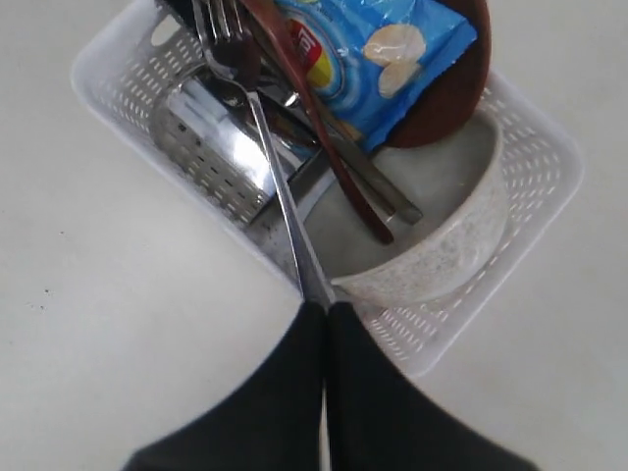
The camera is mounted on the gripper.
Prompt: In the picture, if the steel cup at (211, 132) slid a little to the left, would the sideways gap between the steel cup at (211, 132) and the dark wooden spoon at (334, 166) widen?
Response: yes

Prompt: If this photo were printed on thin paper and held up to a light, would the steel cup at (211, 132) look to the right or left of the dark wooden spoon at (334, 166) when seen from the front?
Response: left

